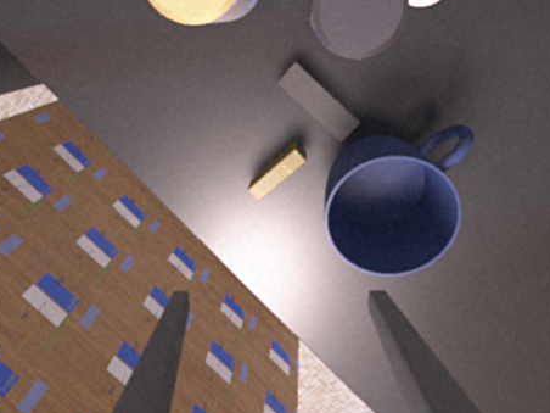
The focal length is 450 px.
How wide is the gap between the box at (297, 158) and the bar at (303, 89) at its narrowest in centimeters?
3 cm.
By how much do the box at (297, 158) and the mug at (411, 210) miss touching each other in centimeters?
2 cm.
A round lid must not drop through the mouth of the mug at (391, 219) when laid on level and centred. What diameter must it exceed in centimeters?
10 cm.
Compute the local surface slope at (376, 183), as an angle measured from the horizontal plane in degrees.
0°.
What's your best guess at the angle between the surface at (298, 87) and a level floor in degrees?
0°.
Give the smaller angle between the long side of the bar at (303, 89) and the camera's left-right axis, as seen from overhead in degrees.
42°.
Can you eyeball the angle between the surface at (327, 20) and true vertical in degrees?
89°.
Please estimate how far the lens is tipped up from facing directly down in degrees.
23°.
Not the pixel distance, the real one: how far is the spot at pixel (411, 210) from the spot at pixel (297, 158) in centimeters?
12 cm.
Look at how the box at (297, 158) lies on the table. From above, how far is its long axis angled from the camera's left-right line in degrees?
43°.
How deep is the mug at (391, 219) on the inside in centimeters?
8 cm.
